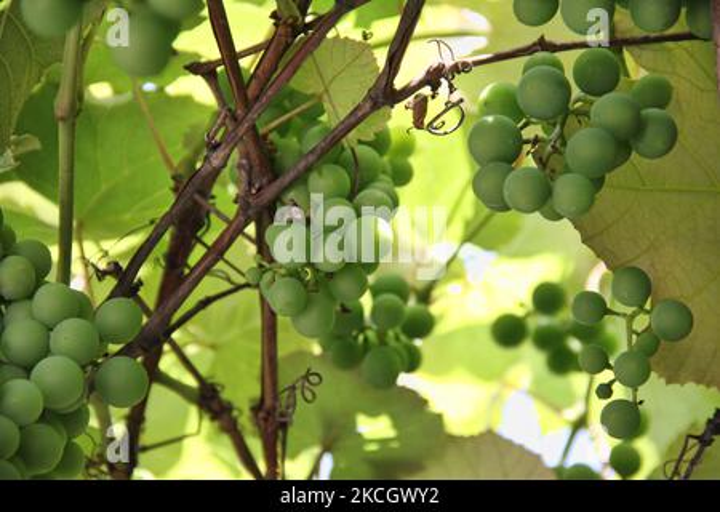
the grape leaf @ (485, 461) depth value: 0.809 meters
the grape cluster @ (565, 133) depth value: 0.603 meters
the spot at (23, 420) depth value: 0.541 meters
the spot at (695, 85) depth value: 0.631 meters
